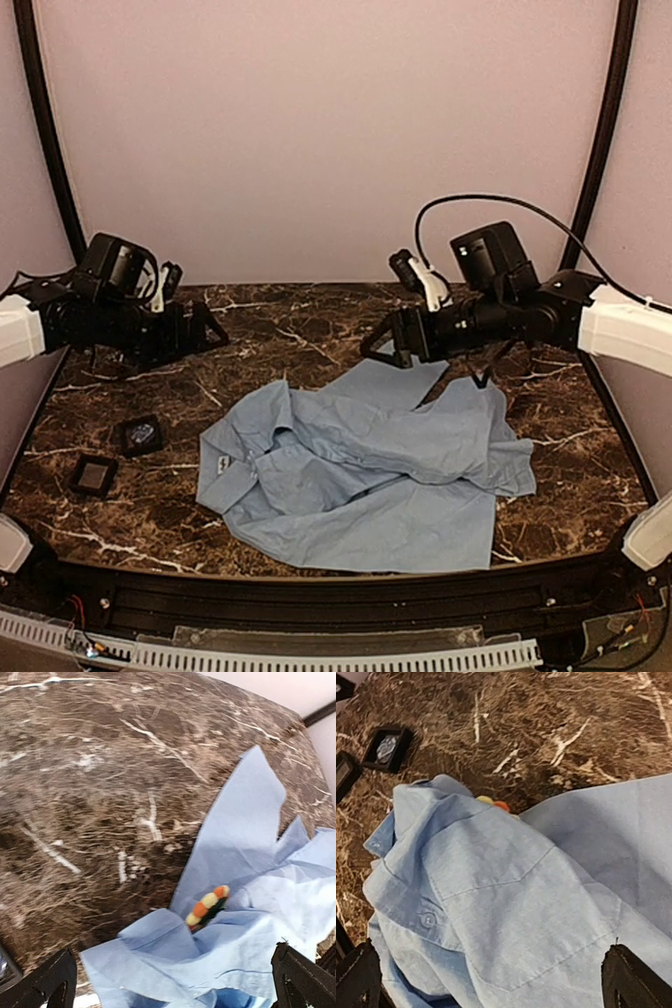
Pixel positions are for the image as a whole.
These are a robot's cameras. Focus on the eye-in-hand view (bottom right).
Lining my fingers up with the garment located at (578, 882) takes a sideways move of 6.0cm right.
In the pointing direction, the distance still to close between the jaws and the garment located at (578, 882) is 11.2cm.
